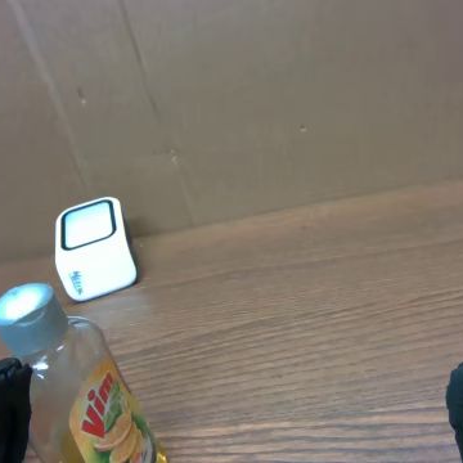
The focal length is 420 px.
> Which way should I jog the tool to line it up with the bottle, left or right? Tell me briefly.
Left, as far as I can tell.
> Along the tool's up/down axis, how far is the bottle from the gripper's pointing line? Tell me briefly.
Around 115 millimetres down, I think.
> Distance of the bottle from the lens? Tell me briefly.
Looks like 221 millimetres.
